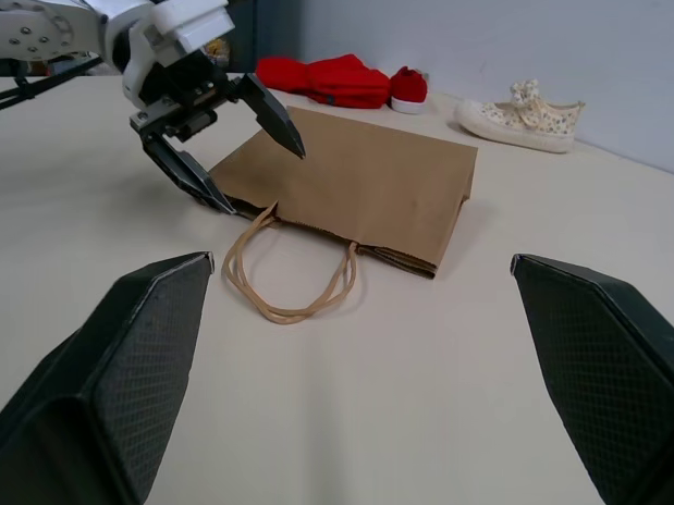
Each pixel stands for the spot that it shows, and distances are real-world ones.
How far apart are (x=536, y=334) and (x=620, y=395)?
28 millimetres

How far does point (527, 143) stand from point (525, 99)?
0.201 feet

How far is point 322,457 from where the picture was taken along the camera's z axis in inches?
7.32

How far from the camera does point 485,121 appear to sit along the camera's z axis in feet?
2.037

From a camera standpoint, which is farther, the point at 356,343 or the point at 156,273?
the point at 356,343

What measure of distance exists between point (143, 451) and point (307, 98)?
0.729 metres

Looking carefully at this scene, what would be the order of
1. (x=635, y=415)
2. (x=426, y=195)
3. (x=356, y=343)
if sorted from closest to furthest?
(x=635, y=415) → (x=356, y=343) → (x=426, y=195)

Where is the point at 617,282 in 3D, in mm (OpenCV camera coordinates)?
(48, 5, 73)

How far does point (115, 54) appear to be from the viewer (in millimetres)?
281

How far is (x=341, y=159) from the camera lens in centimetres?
36.6

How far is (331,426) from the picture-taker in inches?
7.85

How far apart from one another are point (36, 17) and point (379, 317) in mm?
284

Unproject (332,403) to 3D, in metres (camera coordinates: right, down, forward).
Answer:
(-0.002, 0.074, 0.211)

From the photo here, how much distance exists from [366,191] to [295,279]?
9.8 centimetres

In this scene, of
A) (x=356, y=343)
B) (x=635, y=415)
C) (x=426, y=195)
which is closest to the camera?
(x=635, y=415)

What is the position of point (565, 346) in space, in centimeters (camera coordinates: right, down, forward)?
(4.3, 1.8, 8.0)

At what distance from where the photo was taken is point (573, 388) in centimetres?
7.7

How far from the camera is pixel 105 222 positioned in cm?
31.8

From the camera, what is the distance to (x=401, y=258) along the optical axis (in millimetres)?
306

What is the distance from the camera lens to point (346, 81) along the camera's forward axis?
68.9cm

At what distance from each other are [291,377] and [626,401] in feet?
0.582

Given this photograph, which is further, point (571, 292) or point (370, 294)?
point (370, 294)

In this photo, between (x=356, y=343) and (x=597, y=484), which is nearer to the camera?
(x=597, y=484)
